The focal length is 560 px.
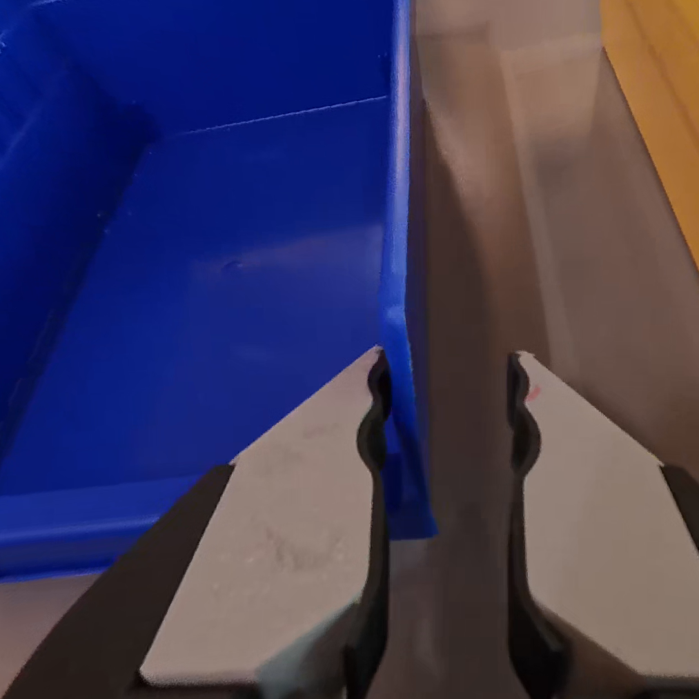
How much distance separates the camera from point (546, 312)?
21.8cm

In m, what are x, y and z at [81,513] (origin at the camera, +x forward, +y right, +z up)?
(0.147, -0.063, -0.041)

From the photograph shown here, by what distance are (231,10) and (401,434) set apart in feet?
0.92

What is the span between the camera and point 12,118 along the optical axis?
0.31 m

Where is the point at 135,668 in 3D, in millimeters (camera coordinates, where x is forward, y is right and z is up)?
(66, -23, -37)

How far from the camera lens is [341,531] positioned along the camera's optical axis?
80mm

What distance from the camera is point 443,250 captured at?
258mm

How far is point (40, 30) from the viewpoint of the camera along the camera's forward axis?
336mm

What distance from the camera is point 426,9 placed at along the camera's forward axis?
16.25 inches

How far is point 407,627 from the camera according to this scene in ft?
0.53

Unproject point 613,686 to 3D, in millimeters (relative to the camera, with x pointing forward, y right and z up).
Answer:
(55, 30, -38)

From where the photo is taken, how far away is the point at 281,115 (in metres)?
0.36

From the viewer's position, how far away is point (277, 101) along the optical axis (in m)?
0.36
